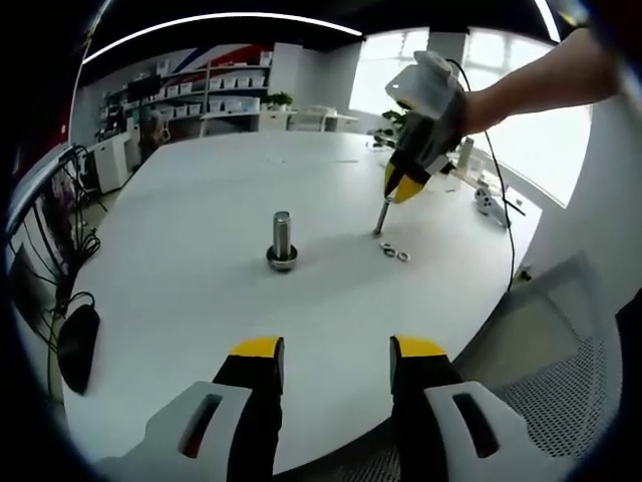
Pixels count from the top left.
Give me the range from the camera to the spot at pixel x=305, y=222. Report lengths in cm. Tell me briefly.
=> The distance from the camera to the spot at pixel x=305, y=222 is 33.5 centimetres.
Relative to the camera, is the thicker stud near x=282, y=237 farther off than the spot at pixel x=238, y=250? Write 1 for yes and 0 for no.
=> 0
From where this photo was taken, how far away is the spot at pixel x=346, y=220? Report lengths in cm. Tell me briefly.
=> Seen from the camera, the spot at pixel x=346, y=220 lies at a depth of 35.9 centimetres.
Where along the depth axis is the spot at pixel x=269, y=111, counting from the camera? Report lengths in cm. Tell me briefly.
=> Relative to the camera, the spot at pixel x=269, y=111 sits at a depth of 252.9 centimetres.
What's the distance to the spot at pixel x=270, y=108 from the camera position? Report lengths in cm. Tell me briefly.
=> The depth of the spot at pixel x=270, y=108 is 288.6 centimetres.
